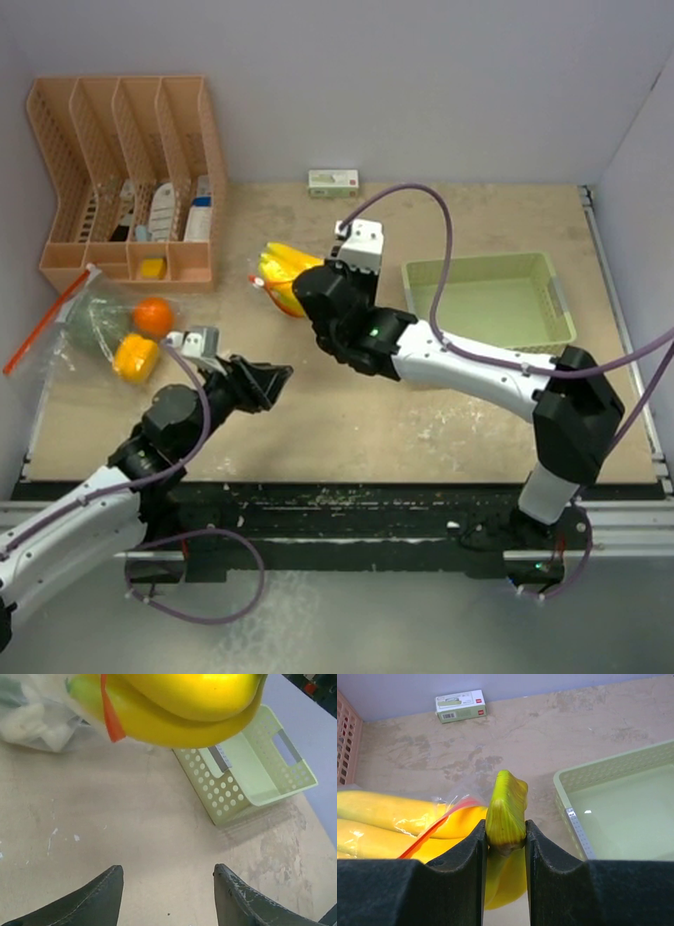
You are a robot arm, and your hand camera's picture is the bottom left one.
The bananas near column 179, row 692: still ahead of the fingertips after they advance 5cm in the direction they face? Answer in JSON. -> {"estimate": true}
